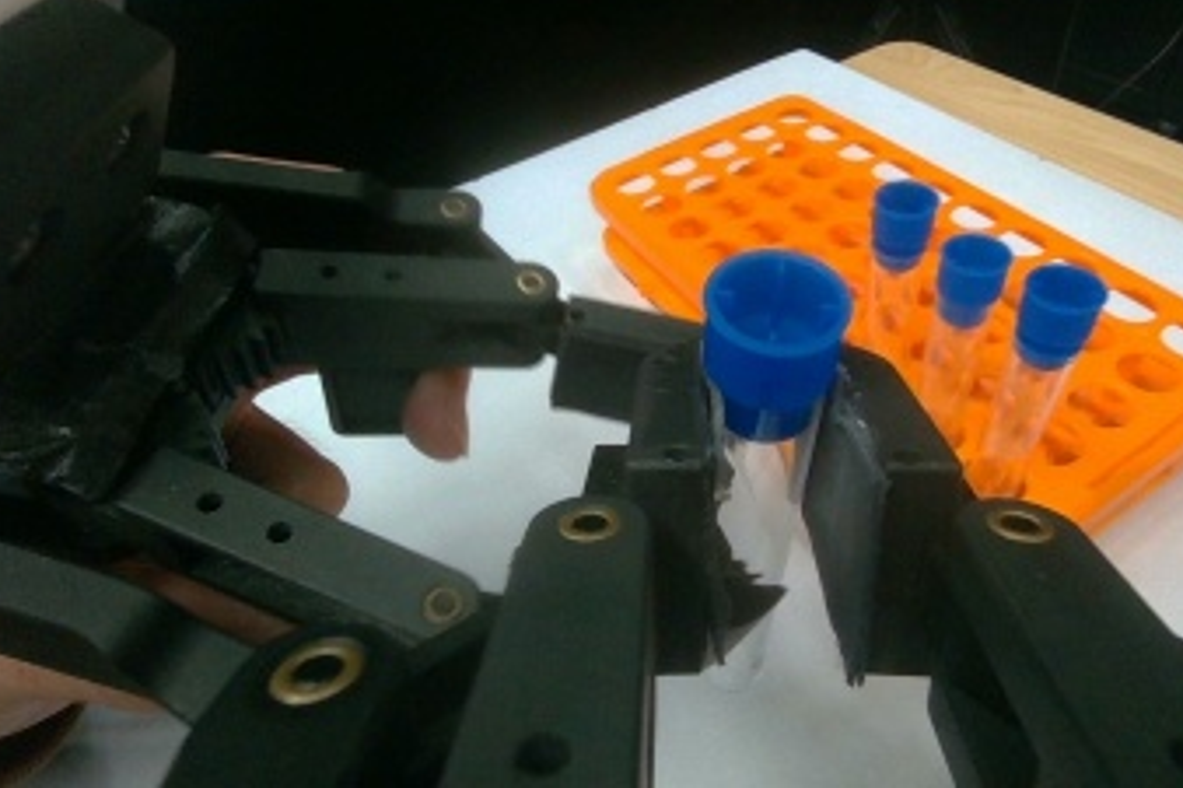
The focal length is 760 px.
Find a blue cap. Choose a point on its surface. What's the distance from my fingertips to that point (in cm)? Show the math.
Where the fingertips would meet: pixel (744, 411), depth ≈ 11.2 cm
Blue cap: pixel (775, 292), depth ≈ 7.3 cm
Forward = object depth - fingertip depth = 7.3 - 11.2 = -3.9 cm
Right of the fingertips ≈ 0.0 cm
Down from the fingertips ≈ -1.4 cm
Total distance = sqrt(forward^2 + right^2 + down^2) = sqrt((-3.9)^2 + 0.0^2 + (-1.4)^2) = 4.1 cm
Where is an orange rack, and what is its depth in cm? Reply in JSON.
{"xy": [761, 183], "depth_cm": 32.9}
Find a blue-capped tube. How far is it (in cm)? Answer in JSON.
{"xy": [1065, 295], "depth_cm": 15.7}
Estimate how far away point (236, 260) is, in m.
0.128
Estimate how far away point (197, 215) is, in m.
0.127
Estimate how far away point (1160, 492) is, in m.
0.256
